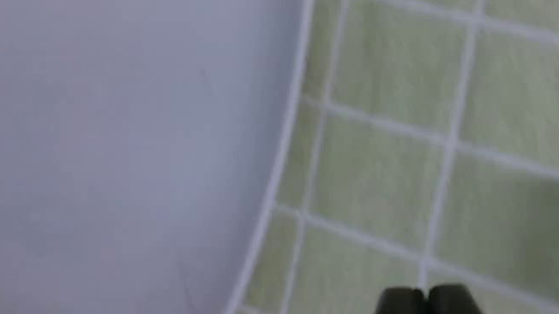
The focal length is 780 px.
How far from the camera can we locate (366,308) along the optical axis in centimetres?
28.0

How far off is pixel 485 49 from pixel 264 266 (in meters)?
0.117

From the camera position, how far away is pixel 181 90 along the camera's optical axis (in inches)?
12.09

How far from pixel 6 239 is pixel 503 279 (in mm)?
214

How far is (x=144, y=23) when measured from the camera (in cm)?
31.4

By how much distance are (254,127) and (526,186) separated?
101 mm

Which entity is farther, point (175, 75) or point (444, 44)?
point (175, 75)

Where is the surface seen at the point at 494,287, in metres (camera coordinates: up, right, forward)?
(-0.044, 0.072, 0.257)

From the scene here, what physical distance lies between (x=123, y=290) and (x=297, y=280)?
0.249 feet

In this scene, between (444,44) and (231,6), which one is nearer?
(444,44)

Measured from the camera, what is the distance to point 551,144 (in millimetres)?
246

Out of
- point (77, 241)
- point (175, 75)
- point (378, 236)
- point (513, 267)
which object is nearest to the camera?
point (513, 267)

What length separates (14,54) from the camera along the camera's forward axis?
34.6 cm

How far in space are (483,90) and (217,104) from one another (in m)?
0.101

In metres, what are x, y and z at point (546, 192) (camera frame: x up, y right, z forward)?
(-0.012, 0.088, 0.247)

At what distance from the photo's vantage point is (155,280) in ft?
1.037

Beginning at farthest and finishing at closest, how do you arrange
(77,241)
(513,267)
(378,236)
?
(77,241), (378,236), (513,267)

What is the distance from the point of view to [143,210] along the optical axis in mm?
319

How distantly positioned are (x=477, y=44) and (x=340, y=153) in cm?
6.3

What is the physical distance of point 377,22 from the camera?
274 mm

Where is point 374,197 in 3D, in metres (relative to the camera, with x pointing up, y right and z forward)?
(-0.015, 0.034, 0.277)

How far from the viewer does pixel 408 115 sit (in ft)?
0.884

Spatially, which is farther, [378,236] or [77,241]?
[77,241]
